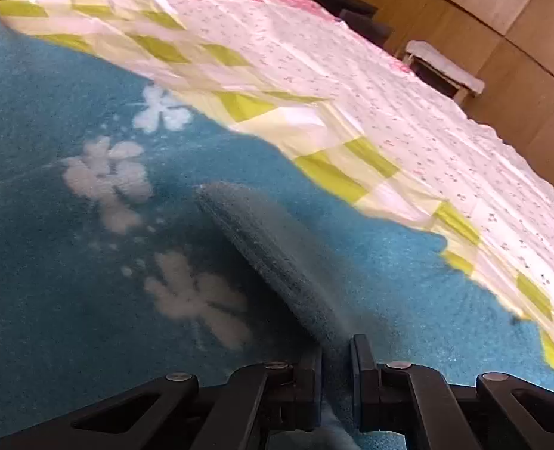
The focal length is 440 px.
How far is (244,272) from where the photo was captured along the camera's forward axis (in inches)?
7.31

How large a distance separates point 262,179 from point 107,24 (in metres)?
0.277

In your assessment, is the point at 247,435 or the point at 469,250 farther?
the point at 469,250

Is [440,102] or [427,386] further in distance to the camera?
[440,102]

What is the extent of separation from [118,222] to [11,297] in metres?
0.062

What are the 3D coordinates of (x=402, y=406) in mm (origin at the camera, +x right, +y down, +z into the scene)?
(25, 38, 84)

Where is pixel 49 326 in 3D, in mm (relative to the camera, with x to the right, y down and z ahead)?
(-80, 34, 138)

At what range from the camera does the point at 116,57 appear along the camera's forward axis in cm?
33.7

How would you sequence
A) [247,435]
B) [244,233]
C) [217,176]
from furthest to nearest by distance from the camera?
[217,176] > [244,233] > [247,435]

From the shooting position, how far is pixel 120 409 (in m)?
0.074

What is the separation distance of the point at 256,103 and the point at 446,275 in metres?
0.216

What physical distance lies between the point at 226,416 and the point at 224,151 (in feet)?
0.665

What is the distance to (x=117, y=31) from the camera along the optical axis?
1.283ft

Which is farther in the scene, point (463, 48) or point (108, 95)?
point (463, 48)

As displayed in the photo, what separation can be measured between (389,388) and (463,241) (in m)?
0.321

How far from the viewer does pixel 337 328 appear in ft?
0.483

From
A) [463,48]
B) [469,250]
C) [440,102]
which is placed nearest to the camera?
[469,250]

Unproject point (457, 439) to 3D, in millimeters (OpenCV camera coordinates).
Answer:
(28, 35, 61)

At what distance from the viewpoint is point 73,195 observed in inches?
7.09

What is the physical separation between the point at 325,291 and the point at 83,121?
0.163 metres

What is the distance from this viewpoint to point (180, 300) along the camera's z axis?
0.176m

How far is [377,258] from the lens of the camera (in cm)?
25.6

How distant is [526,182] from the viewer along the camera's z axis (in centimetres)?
78.1
